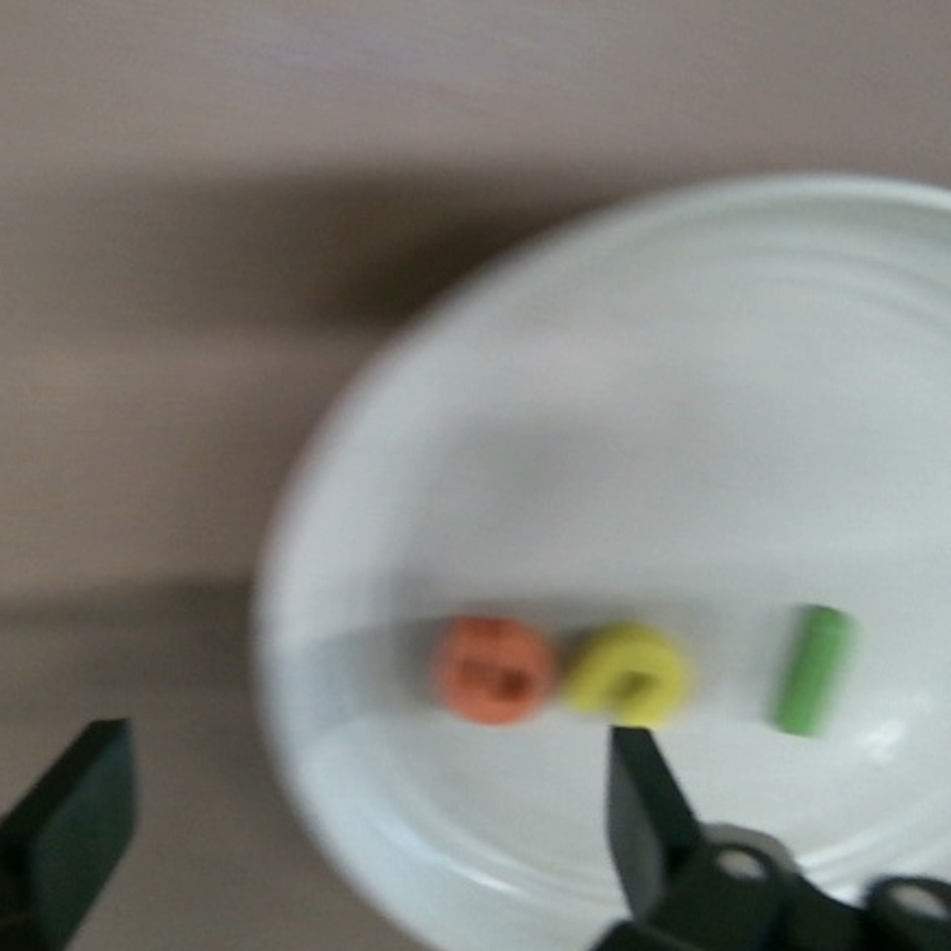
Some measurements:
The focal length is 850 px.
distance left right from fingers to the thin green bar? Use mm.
right: 99

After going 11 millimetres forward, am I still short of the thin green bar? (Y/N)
Y.

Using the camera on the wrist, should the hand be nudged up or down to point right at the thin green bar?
up

